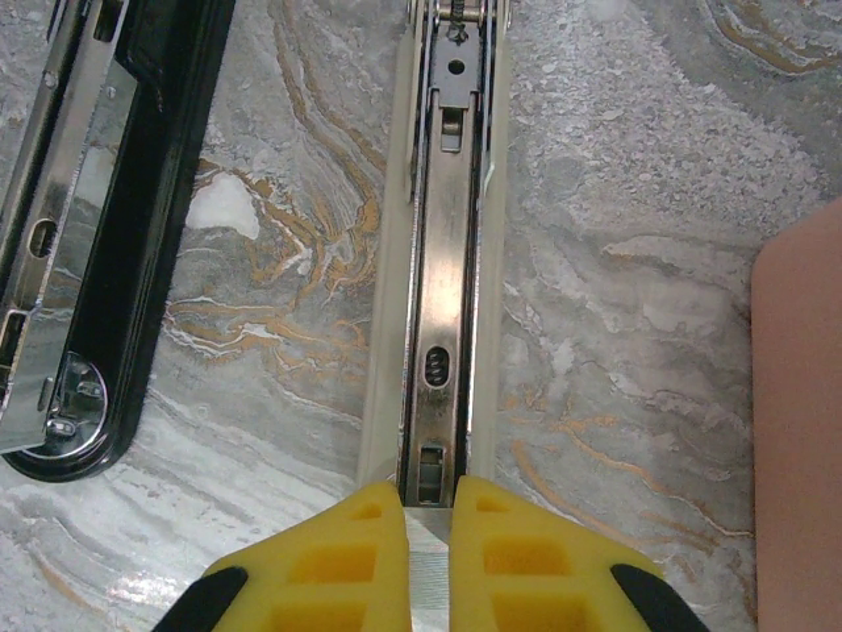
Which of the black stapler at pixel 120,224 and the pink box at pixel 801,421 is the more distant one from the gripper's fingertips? the black stapler
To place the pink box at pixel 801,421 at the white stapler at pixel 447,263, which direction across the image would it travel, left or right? left
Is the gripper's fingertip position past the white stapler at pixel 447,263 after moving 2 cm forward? nope
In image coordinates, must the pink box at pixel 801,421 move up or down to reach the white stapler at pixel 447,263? up
